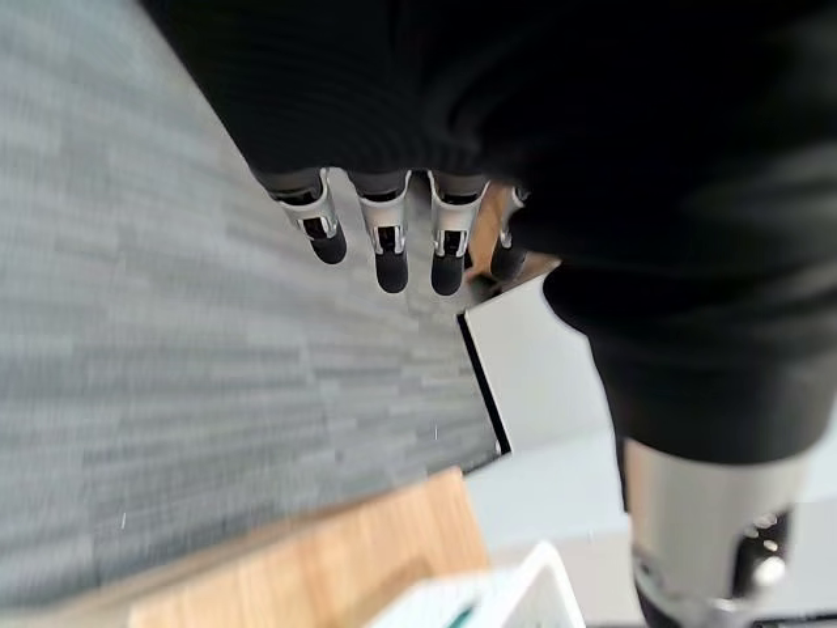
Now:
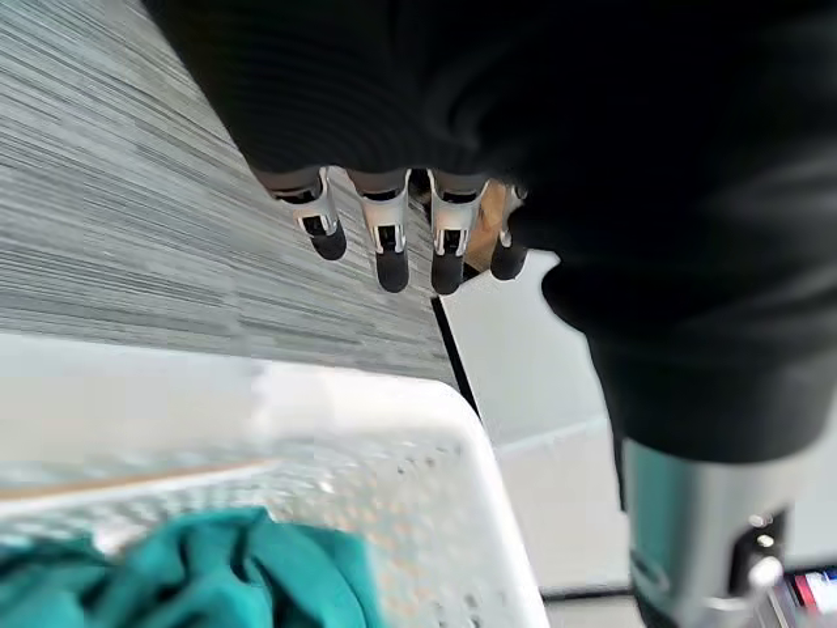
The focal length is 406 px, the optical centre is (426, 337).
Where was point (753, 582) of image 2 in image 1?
on the gripper
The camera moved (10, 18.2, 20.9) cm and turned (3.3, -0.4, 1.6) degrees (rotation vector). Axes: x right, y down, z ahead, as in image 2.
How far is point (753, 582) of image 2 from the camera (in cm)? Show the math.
Same point in image 1: it moves with the camera, so can't triangulate
Estimated depth ≈ 7.0 cm
